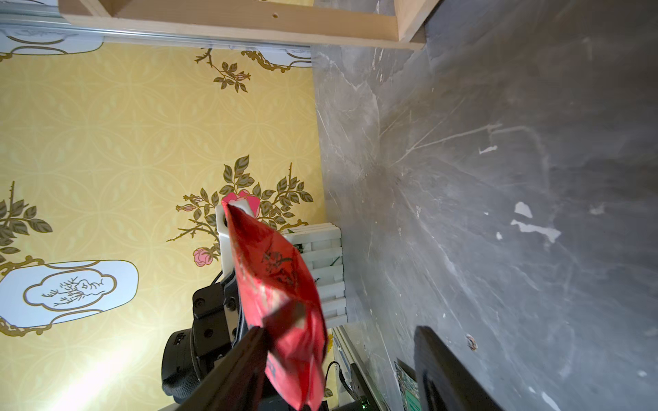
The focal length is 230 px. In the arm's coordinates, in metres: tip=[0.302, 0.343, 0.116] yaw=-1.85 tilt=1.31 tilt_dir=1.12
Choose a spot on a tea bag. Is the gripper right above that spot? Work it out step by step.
Tea bag: pixel (278, 285)
Going straight down, the gripper lands at: (337, 338)
Gap right in the picture ≈ -0.007 m
Gap up in the picture ≈ 0.023 m
Picture right, in the arm's axes = (cos(yaw), sin(yaw)) = (cos(-1.85), sin(-1.85)) = (-0.276, -0.961)
Picture up, in the arm's axes = (-sin(yaw), cos(yaw)) = (0.961, -0.276)
Move = gap right * picture right + gap up * picture up = -0.007 * (-0.276, -0.961) + 0.023 * (0.961, -0.276) = (0.024, 0.000) m
New position = tip + move = (0.302, 0.343) + (0.024, 0.000) = (0.326, 0.343) m
Distance to move = sqrt(0.024^2 + 0.000^2) = 0.024 m
Lined up (within 0.02 m)? 0.024 >= 0.02, so no
